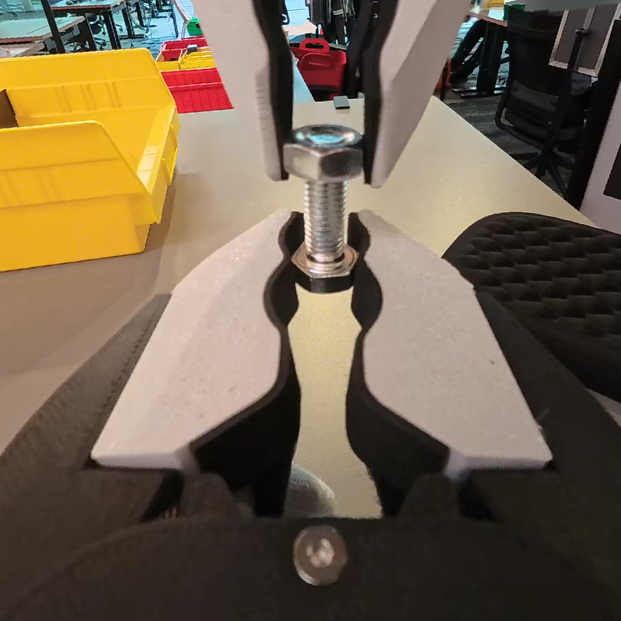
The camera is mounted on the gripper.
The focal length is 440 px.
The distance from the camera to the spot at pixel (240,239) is 11.0 centimeters.
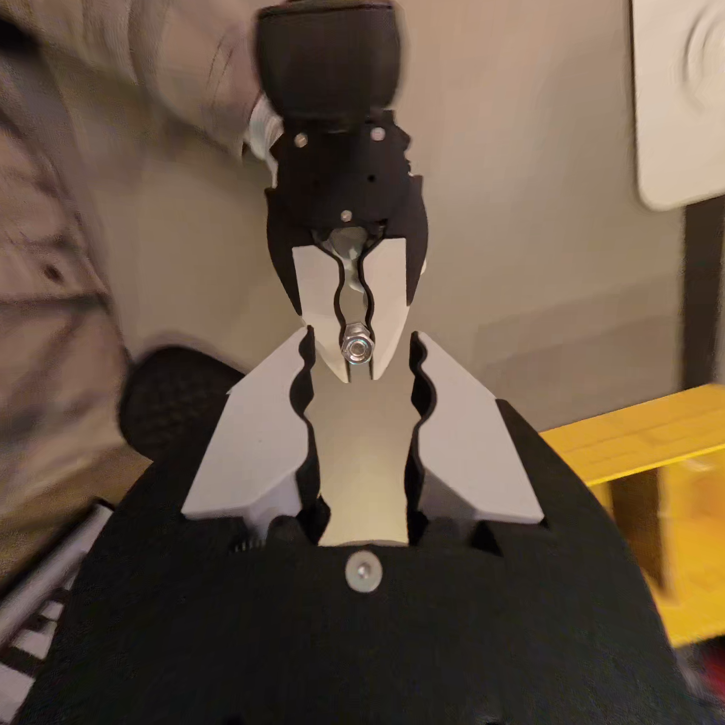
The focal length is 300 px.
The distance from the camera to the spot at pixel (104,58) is 20.8 centimeters.
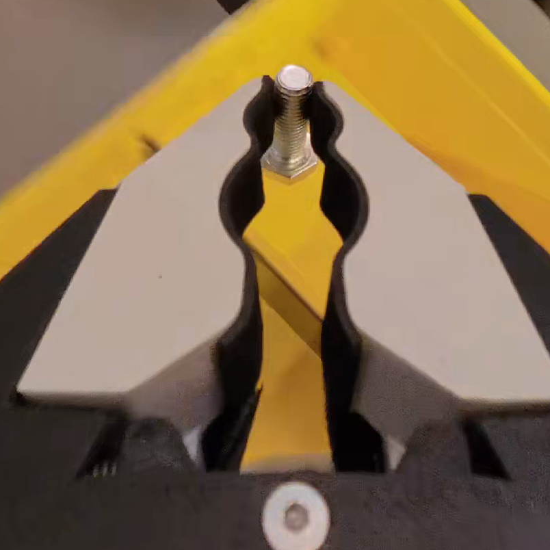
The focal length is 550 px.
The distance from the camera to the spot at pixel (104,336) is 7.5 centimeters.
